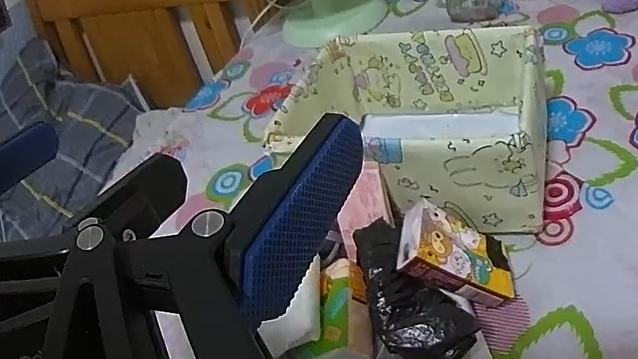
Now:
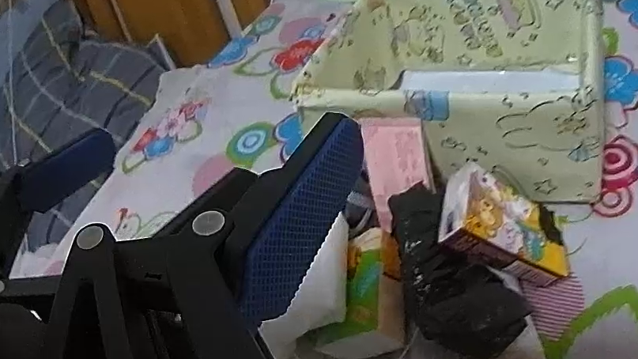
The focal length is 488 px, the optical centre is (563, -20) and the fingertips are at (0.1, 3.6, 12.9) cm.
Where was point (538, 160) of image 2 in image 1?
[484, 196]
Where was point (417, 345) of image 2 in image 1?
out of view
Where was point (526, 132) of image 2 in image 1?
[470, 172]
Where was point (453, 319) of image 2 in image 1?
[413, 334]
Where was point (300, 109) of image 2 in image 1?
[272, 154]
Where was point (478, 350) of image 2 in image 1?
out of view
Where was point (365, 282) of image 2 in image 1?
[336, 306]
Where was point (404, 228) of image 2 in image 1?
[367, 258]
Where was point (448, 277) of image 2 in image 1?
[407, 299]
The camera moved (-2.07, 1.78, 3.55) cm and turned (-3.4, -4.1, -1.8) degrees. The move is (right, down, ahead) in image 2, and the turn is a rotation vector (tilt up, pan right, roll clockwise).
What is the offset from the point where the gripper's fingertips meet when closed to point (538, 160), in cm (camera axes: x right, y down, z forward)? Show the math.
Match in image 1: (484, 196)
Lens distortion: too large to triangulate
Depth by eye ≈ 27.9 cm
Right of the camera ≈ -1.5 cm
Down from the camera ≈ 10.9 cm
Offset = (right, down, depth) − fingertips = (-1.5, 10.9, 27.9) − (0.1, 3.6, 12.9) = (-1.6, 7.3, 15.0) cm
Between the fingers? no
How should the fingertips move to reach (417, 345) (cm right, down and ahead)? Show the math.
Match in image 1: out of view, so can't triangulate
Depth by eye ≈ 19.3 cm
Right of the camera ≈ -7.6 cm
Down from the camera ≈ 19.0 cm
Offset = (right, down, depth) − fingertips = (-7.6, 19.0, 19.3) − (0.1, 3.6, 12.9) = (-7.7, 15.4, 6.4) cm
Between the fingers? no
